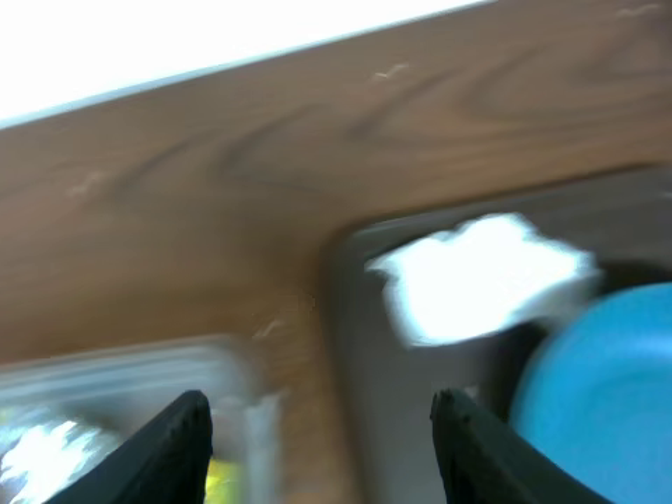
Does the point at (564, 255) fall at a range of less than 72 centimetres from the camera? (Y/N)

Y

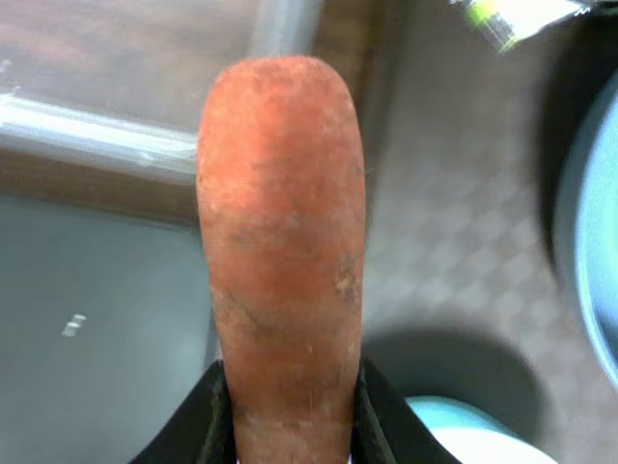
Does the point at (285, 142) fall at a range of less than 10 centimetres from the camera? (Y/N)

Y

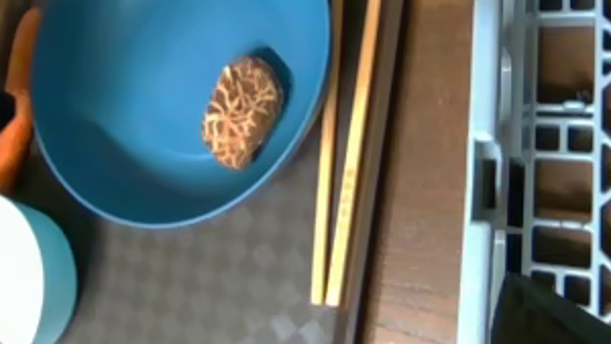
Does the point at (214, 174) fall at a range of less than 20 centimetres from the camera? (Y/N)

N

